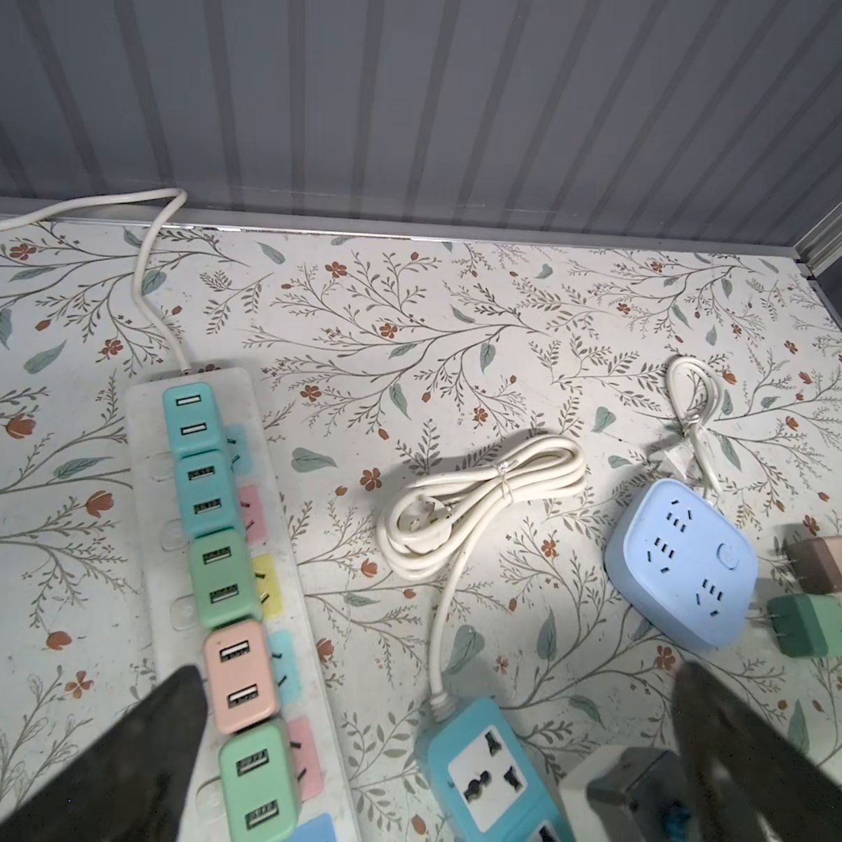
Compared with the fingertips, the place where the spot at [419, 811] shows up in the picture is lower.
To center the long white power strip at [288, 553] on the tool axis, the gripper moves 8.7 cm to the left and 10.5 cm down.
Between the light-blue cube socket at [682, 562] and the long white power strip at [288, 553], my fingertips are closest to the long white power strip.
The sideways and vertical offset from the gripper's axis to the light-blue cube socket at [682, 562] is 18.2 cm to the right and 15.3 cm down.
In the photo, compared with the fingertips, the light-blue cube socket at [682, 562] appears higher.
